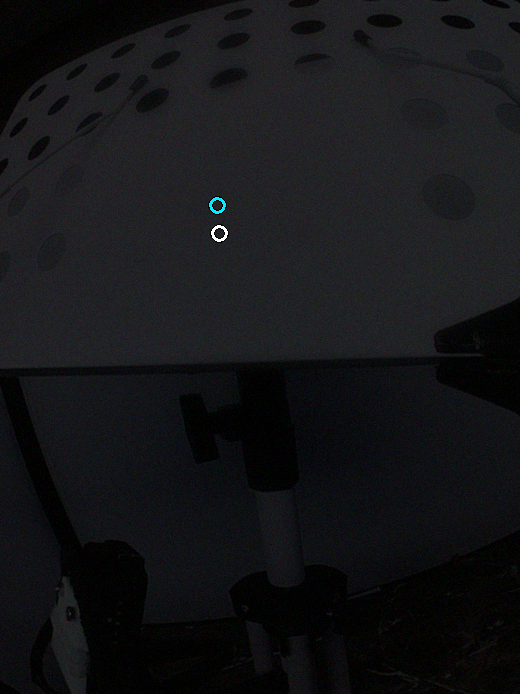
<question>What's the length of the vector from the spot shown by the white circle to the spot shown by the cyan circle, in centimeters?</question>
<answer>1.4 centimetres</answer>
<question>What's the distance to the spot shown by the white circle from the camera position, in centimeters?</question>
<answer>13.1 centimetres</answer>
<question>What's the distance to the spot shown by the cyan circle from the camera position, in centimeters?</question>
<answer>13.5 centimetres</answer>
